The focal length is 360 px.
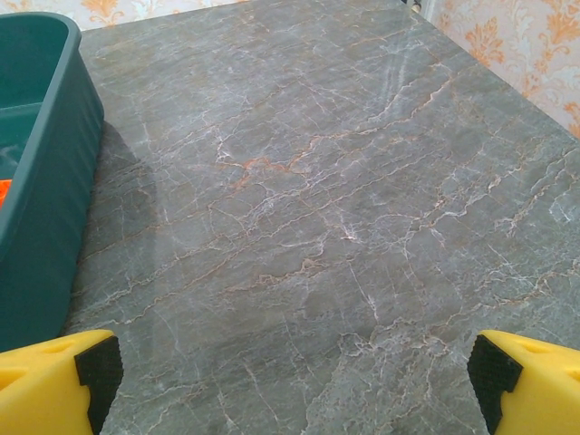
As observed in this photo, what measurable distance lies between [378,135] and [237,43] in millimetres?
180

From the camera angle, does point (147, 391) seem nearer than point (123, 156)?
Yes

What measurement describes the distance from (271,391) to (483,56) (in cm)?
38.4

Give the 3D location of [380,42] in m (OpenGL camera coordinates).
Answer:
(0.079, 0.157, -0.320)

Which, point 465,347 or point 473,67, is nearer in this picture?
point 465,347

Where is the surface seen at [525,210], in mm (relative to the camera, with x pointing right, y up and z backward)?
(128, 2, -194)

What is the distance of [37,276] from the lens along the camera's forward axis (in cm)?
14.5

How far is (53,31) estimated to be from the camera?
234 mm

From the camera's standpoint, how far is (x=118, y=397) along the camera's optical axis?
146 millimetres

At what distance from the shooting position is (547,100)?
30.9 cm

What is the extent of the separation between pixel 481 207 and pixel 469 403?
10.5 centimetres

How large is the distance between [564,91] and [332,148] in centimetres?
21.7

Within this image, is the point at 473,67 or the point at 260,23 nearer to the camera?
the point at 473,67

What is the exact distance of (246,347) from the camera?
0.513 ft

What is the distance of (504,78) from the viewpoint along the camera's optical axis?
0.35 meters

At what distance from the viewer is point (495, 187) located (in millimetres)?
206

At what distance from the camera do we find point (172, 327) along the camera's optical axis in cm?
16.4
